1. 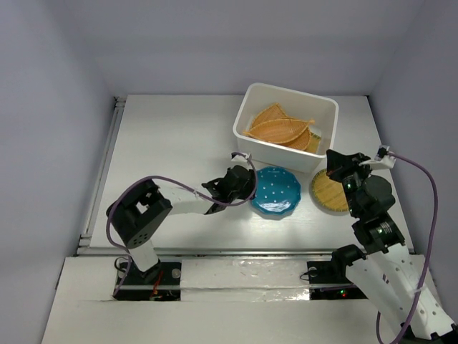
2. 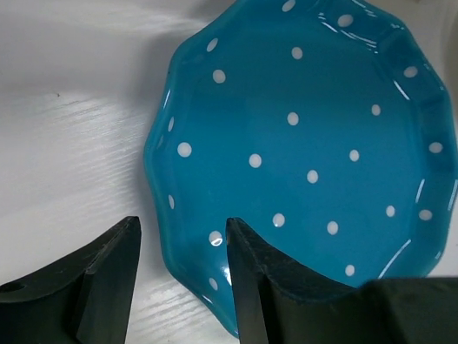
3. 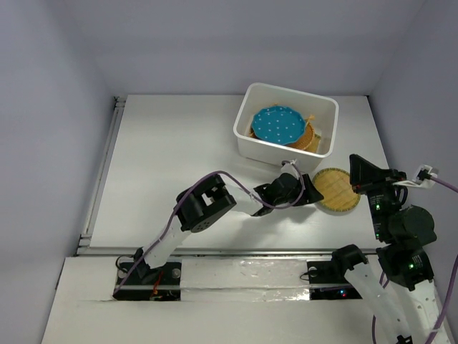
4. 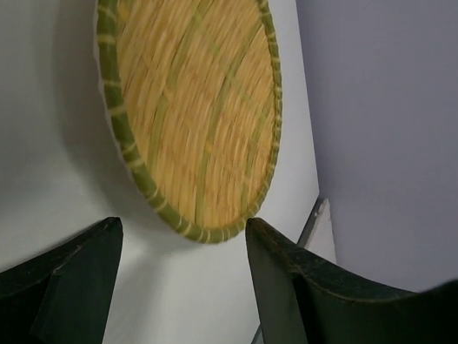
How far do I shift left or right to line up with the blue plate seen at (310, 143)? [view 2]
For the blue plate seen at (310, 143): 2.9 inches to the right.

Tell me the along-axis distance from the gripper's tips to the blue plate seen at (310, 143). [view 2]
Around 2.4 inches forward.

